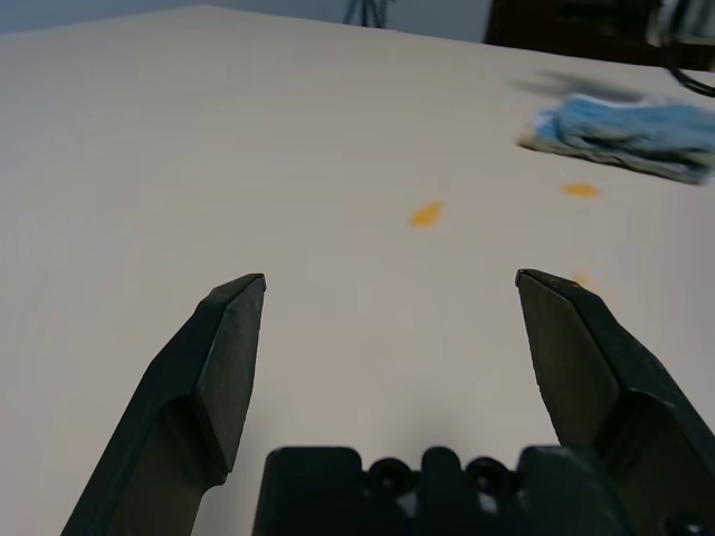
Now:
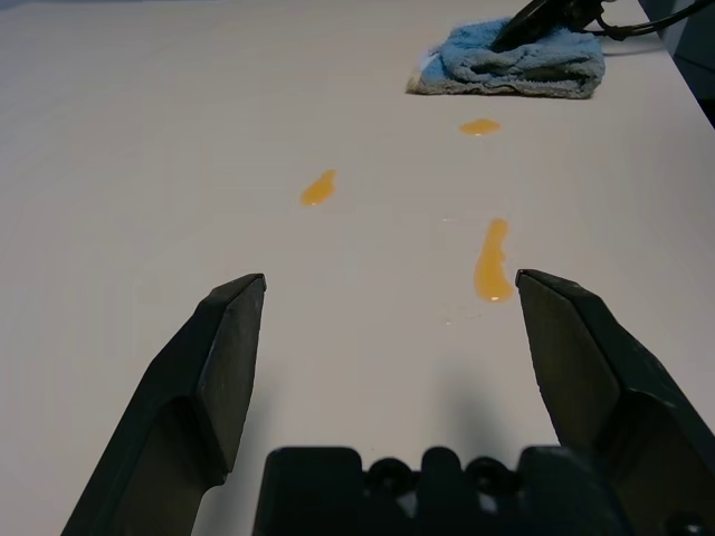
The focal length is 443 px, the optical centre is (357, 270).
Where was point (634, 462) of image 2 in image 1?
on the gripper
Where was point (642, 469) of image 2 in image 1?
on the gripper
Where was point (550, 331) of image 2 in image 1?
on the gripper
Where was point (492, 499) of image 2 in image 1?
on the gripper
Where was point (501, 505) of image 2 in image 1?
on the gripper
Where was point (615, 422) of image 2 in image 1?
on the gripper
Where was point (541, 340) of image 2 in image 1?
on the gripper
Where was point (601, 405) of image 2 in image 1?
on the gripper
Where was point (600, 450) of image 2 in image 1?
on the gripper
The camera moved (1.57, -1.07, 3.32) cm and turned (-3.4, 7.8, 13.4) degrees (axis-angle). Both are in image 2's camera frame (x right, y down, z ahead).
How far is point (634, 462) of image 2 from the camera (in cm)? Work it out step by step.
Match in image 1: it moves with the camera, so can't triangulate
Depth ≈ 8.0 cm
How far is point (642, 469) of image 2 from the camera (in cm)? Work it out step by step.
Match in image 1: it moves with the camera, so can't triangulate
Depth ≈ 7.7 cm
